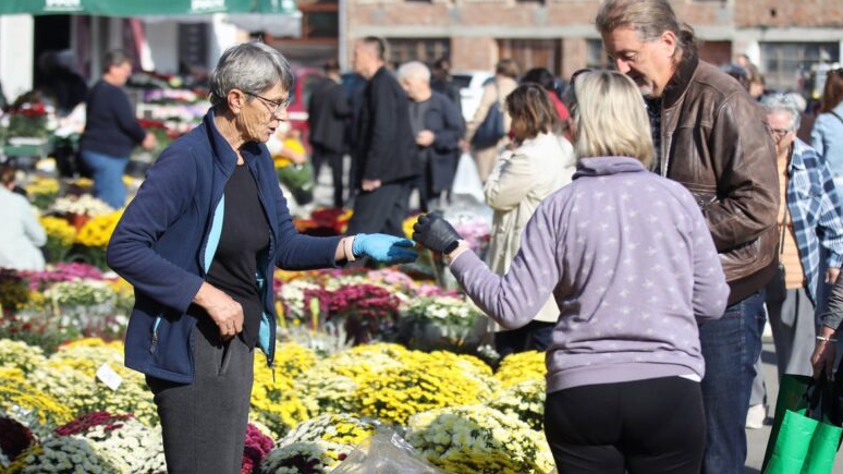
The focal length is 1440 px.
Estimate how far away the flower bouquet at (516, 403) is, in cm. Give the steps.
Endpoints: (486, 405), (544, 405)
Physical size ~ 25.1 cm
Size in pixels = 544 - 486 = 58 px
Distance from the camera = focal length * physical size / size in pixels = 1440 * 25.1 / 58 = 623.2 cm
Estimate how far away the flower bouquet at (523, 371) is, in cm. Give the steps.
Endpoints: (495, 373), (546, 365)
Physical size ~ 25.6 cm
Size in pixels = sqrt((546 - 495)**2 + (373 - 365)**2) = 52 px
Distance from the camera = focal length * physical size / size in pixels = 1440 * 25.6 / 52 = 708.9 cm
